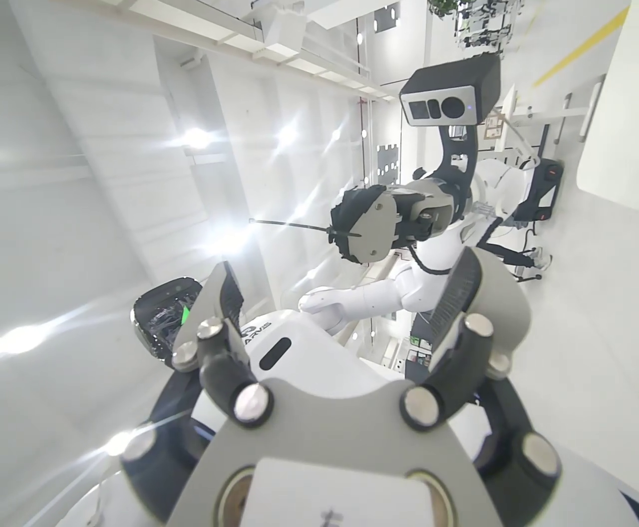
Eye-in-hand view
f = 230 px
Can you tell me which is farther away, pixel 99,184 or pixel 444,45?
Pixel 444,45 is further.
How far do you reckon pixel 596,233 is from pixel 197,188?
They're about 5.35 m apart.
Camera-to-pixel 447,207 range?
About 0.20 m.
Pixel 322,156: how much farther than pixel 197,188?
Just about 2.14 m.
Is pixel 553,203 further away from the camera than pixel 596,233? Write 1 for yes and 0 for no.
1
